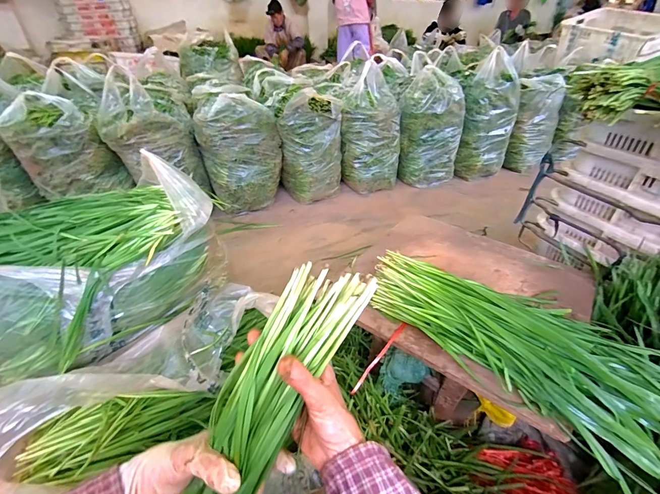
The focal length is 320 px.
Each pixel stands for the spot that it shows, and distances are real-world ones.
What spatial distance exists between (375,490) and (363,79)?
4.992 feet

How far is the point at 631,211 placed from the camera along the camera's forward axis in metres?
0.686

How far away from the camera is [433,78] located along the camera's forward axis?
1543mm

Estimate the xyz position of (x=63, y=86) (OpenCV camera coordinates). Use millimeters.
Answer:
(-1228, -741, 1494)

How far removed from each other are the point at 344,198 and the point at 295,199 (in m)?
0.248

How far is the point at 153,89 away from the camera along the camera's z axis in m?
1.502

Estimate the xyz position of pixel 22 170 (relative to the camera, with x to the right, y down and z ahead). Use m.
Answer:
(-1.231, -0.308, 1.296)

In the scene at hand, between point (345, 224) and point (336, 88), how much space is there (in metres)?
0.739

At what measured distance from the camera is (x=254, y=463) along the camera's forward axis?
28.5 centimetres

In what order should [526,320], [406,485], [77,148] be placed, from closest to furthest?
[406,485]
[526,320]
[77,148]

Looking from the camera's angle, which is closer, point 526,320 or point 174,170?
point 526,320

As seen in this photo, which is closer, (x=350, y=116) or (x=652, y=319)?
(x=652, y=319)

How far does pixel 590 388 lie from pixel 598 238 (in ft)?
1.569

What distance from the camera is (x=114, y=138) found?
1.251 m

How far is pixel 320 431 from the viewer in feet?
0.937

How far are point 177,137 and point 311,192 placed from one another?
61.9 centimetres

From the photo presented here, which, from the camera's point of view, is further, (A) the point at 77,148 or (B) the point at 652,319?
(A) the point at 77,148

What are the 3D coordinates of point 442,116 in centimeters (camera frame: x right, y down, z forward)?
(55.8, -64.6, 160.3)

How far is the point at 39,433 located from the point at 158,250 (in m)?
0.338

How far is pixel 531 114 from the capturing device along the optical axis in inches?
69.63

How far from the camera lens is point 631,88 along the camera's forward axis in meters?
0.584

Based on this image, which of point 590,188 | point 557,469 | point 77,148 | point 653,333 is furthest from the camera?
point 77,148

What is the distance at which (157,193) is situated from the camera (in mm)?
766
